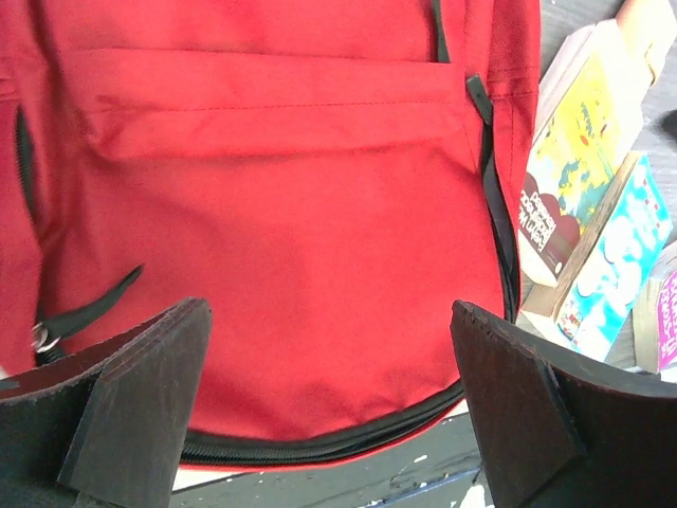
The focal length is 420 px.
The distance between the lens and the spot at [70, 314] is 18.5 cm.
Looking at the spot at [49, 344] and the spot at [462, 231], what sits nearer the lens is the spot at [49, 344].
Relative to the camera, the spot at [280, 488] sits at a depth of 29.8 cm.
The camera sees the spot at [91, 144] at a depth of 19.2 cm.
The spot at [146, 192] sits 21.4 cm from the camera.
